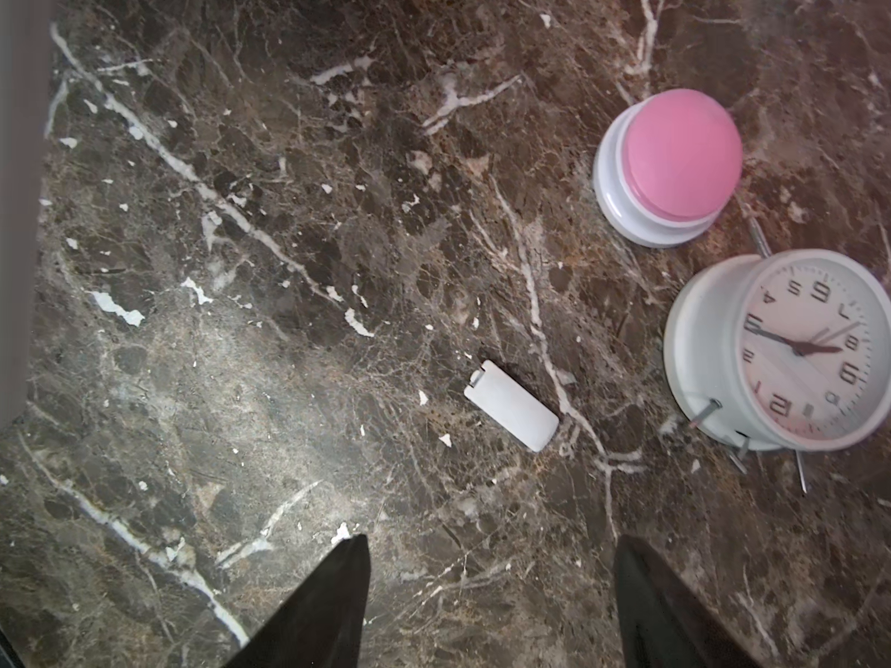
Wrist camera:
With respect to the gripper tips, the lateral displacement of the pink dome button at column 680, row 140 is 11.3 cm right.
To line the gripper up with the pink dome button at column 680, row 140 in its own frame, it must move 9.0 cm up.
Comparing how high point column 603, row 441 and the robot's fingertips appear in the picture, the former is higher.
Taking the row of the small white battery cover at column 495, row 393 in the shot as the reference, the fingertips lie below it.
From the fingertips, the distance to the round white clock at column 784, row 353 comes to 20.5 cm.
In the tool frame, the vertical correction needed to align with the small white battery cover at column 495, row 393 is 3.8 cm down.
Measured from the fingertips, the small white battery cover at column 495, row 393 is 13.4 cm away.
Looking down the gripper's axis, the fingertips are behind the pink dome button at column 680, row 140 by 18.0 cm.
